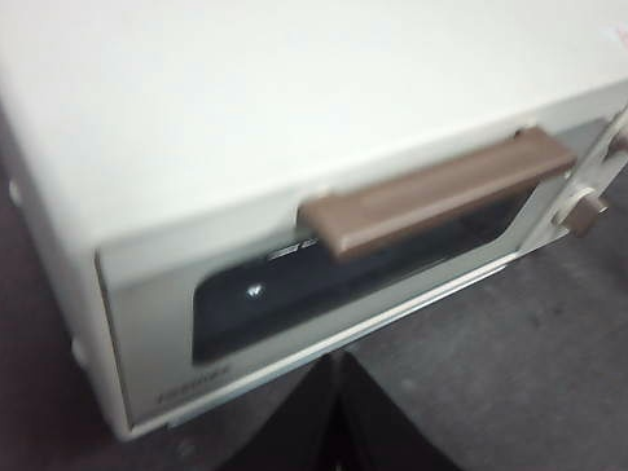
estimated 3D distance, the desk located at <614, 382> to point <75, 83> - 40.2 centimetres.
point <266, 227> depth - 23.1 centimetres.
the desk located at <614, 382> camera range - 42.3 centimetres.
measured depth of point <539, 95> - 27.2 centimetres.
